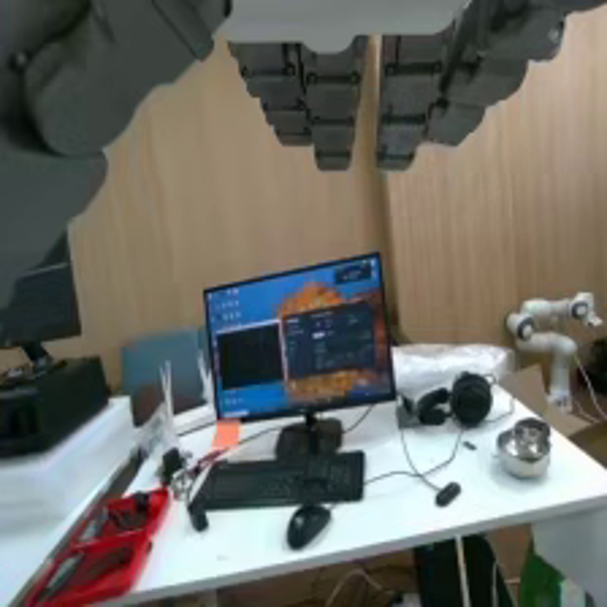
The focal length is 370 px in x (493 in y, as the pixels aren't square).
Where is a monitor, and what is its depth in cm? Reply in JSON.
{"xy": [307, 342], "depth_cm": 110.9}
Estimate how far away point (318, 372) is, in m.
1.104
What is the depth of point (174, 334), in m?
2.695
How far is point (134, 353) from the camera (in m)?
2.710
